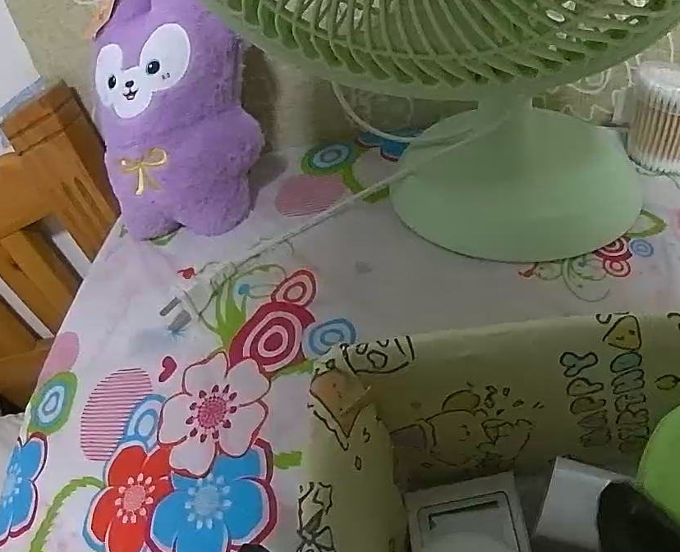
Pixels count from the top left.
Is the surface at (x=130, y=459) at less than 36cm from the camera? Yes
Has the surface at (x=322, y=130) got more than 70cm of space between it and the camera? No
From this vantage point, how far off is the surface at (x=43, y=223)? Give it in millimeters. 518mm
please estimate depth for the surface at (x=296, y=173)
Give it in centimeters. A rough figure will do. 41cm
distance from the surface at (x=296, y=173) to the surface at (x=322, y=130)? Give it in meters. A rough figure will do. 0.05m
